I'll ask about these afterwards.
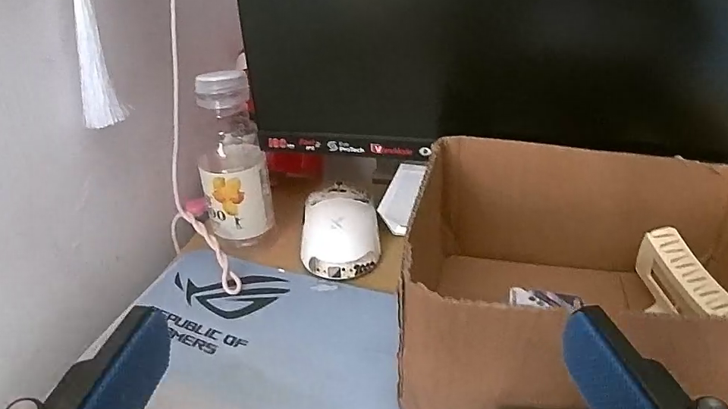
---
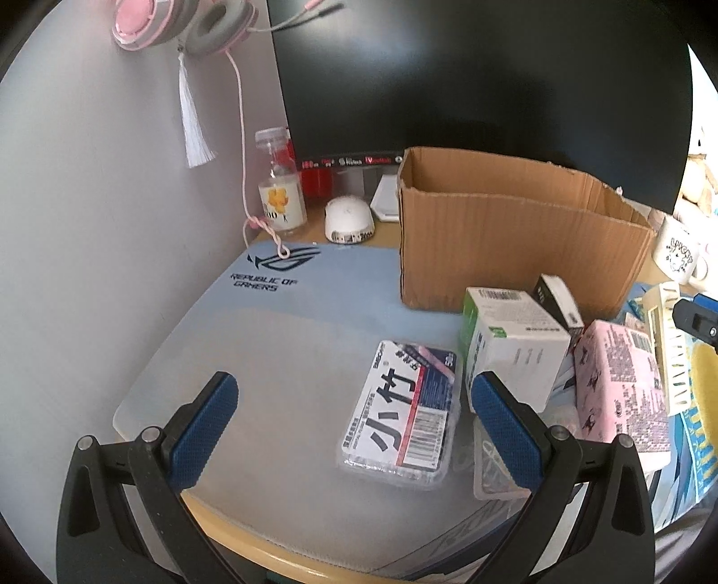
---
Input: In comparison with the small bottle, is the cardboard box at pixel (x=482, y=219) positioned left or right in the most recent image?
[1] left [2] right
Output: [2] right
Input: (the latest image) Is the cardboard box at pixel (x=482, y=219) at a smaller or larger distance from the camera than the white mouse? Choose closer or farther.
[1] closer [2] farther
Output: [1] closer
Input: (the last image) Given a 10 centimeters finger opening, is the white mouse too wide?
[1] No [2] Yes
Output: [1] No
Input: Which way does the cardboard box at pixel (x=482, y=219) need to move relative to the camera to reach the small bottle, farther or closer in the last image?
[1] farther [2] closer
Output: [1] farther
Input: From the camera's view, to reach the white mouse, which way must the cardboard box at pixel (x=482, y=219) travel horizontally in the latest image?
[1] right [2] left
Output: [2] left
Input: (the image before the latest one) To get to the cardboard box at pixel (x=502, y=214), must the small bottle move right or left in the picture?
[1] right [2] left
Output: [1] right
